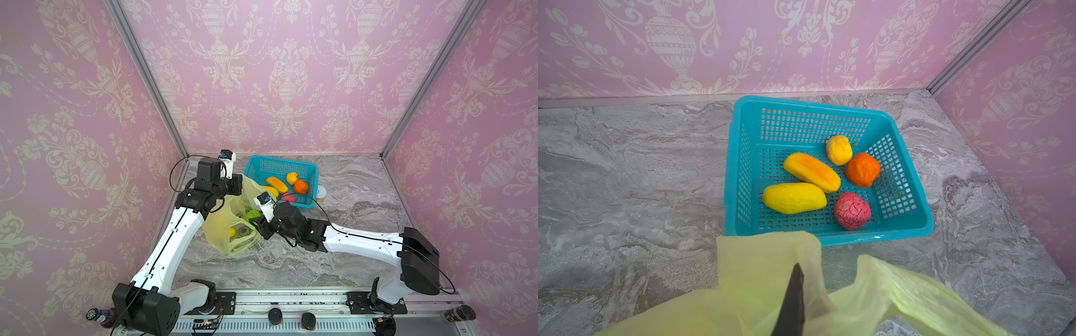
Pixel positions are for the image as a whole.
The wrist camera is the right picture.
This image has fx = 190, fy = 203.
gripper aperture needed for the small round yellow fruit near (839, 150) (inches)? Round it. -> It measures about 2 in.
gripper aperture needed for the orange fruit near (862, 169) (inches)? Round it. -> It measures about 3 in.
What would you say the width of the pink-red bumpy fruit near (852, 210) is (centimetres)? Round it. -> Approximately 7 cm.
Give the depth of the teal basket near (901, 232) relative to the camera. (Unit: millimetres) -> The camera is 310 mm from the teal basket near (901, 232).
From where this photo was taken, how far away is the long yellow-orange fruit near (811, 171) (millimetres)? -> 388 mm or so.
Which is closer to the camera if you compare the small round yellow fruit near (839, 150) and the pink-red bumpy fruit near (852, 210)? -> The closer one is the pink-red bumpy fruit.
